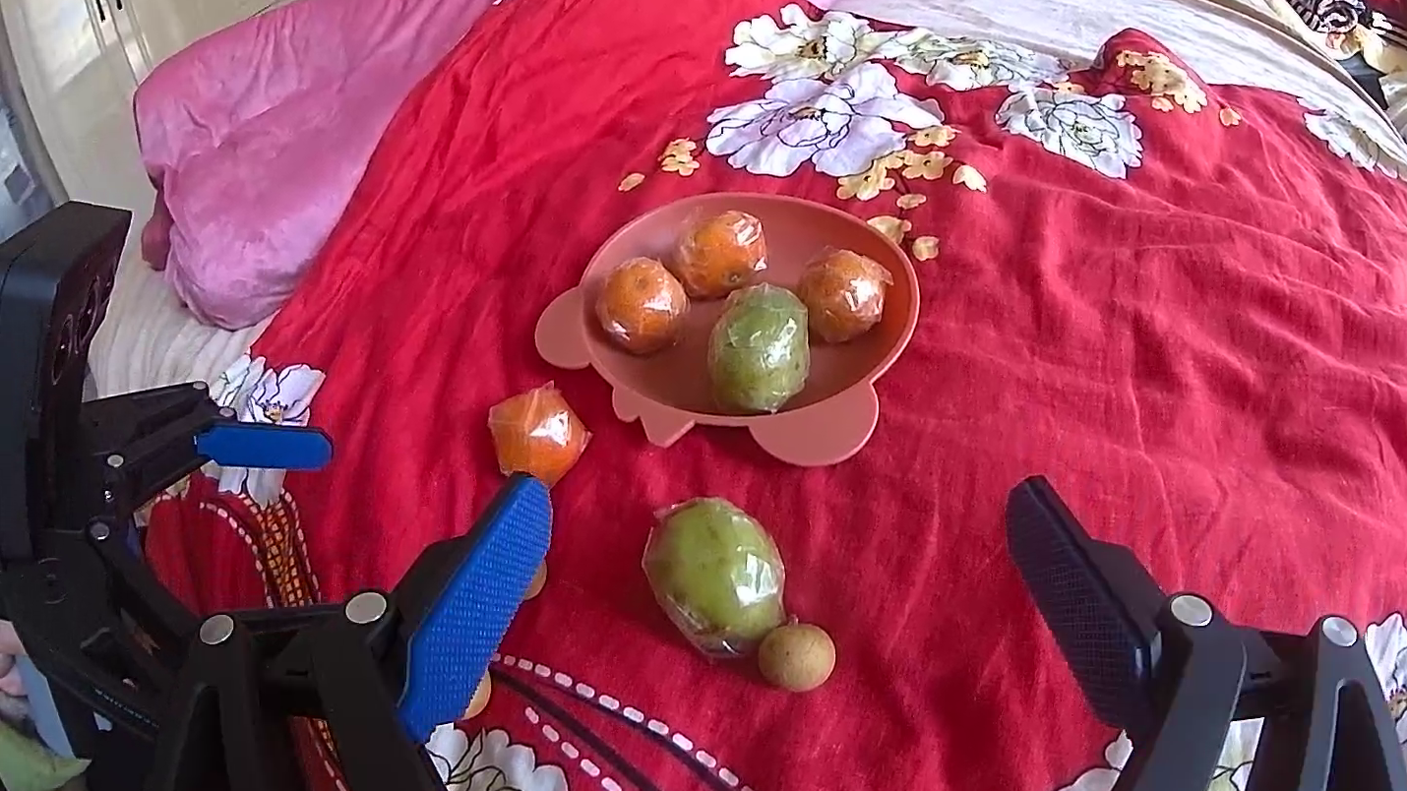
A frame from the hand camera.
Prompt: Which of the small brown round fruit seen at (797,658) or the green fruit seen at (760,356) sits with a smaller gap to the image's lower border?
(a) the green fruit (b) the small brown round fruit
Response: b

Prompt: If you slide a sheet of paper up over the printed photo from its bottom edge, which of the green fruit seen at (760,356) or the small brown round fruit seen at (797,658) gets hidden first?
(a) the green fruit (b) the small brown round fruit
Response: b

